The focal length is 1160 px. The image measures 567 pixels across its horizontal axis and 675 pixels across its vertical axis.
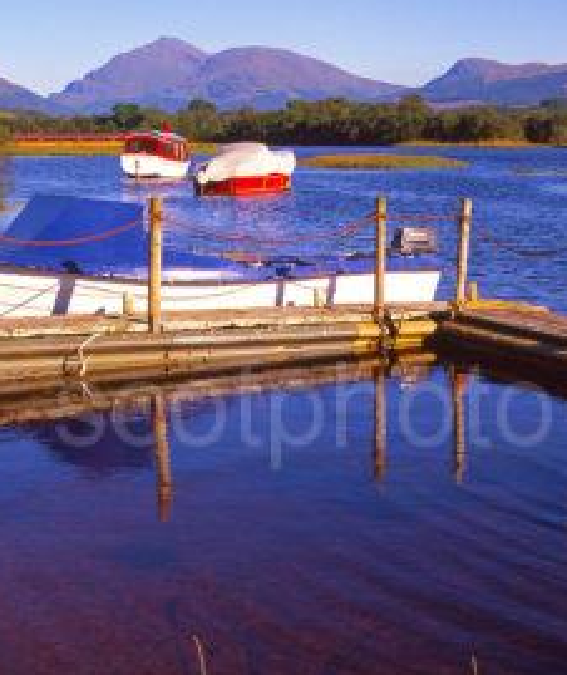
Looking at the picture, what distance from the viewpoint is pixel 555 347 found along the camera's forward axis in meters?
15.6

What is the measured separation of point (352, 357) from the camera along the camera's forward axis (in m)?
17.6

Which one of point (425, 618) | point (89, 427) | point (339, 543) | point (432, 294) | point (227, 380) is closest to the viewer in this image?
point (425, 618)

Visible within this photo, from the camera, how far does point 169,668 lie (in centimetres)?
684

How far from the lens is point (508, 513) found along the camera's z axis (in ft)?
32.9

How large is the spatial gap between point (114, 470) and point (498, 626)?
17.1 feet

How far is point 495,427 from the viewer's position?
529 inches

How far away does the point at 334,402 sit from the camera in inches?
585

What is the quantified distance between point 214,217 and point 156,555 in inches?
1343

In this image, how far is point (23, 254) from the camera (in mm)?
17837

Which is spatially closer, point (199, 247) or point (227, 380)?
point (227, 380)

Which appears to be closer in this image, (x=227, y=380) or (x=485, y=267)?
(x=227, y=380)

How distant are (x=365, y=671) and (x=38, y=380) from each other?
908cm

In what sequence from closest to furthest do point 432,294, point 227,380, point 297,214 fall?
point 227,380 → point 432,294 → point 297,214

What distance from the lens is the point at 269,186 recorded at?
5213 cm

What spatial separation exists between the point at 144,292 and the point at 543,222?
2629cm

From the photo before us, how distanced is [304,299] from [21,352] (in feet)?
16.9

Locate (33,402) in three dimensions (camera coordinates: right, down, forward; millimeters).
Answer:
(-3082, 813, 14381)

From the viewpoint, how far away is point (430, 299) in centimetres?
1890

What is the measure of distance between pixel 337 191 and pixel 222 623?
5026 centimetres

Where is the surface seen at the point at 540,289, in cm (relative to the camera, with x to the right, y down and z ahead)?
(563, -103, 2541)

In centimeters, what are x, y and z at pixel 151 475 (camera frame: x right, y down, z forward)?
(-130, 136, 1138)

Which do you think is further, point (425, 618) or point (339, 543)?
point (339, 543)
